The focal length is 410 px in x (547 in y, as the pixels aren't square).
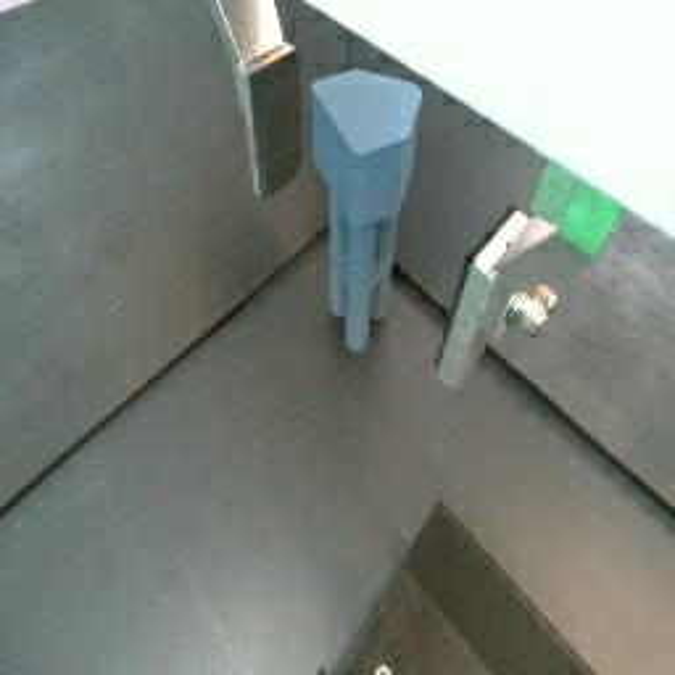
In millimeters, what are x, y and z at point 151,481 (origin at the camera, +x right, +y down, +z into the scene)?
(-128, 76, 295)

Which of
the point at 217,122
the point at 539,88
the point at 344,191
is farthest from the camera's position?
the point at 217,122

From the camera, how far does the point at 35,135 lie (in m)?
0.28

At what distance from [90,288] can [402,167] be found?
0.757 ft

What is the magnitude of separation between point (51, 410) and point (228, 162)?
7.75 inches

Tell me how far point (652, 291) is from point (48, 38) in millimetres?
436

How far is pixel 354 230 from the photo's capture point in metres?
0.27

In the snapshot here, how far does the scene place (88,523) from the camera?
28.1 cm

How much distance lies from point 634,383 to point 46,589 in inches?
15.99

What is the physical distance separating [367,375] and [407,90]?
161 millimetres

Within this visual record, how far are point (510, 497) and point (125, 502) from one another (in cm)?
27.0

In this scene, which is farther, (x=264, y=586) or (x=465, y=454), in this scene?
(x=465, y=454)

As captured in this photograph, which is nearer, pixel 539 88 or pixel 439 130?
pixel 539 88

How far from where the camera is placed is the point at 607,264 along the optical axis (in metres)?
0.29

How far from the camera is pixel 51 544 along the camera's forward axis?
0.903ft

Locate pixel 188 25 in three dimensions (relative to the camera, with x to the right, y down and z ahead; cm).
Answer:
(-11.3, -19.0, 32.9)

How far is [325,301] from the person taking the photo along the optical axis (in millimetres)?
371

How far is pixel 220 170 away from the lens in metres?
0.35

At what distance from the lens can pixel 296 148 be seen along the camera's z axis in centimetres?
16.6

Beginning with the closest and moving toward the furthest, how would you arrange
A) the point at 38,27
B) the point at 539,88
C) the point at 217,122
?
1. the point at 539,88
2. the point at 38,27
3. the point at 217,122

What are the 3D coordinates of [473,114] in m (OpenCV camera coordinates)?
(0.121, -0.143, 0.346)

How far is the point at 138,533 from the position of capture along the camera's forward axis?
278 millimetres

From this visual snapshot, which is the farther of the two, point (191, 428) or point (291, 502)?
point (191, 428)
